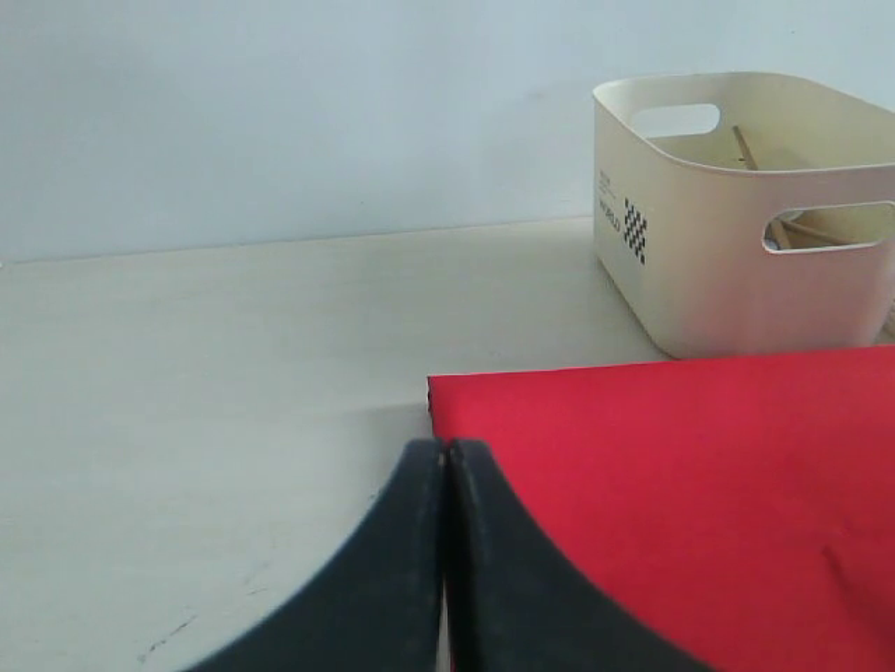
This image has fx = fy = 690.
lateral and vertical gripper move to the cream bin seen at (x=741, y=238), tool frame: right by 17.4 cm, down by 3.5 cm
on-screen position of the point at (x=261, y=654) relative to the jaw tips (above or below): below
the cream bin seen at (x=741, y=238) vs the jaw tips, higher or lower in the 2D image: higher
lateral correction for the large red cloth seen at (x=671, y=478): right by 11.6 cm
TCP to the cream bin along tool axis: 29.7 cm
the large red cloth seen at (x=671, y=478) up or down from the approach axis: down
